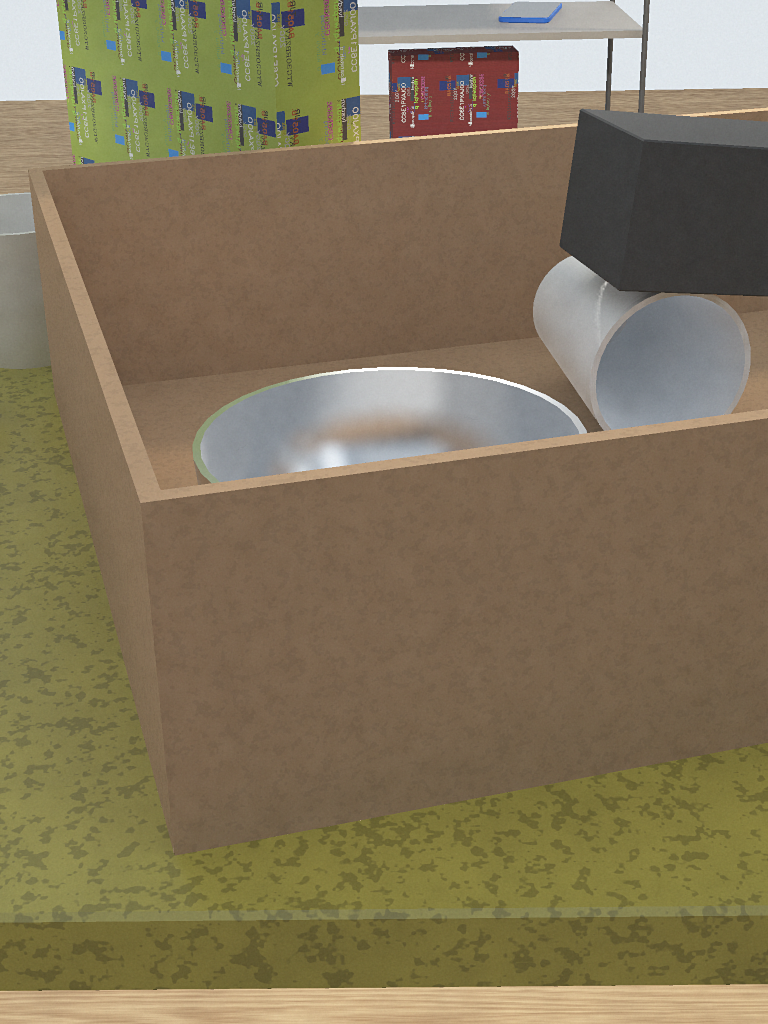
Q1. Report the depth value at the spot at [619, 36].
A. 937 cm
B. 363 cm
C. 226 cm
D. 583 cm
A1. C

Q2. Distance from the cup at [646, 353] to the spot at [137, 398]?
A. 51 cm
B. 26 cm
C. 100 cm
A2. B

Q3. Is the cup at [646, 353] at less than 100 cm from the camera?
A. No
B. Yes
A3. B

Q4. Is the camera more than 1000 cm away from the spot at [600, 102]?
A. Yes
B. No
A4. B

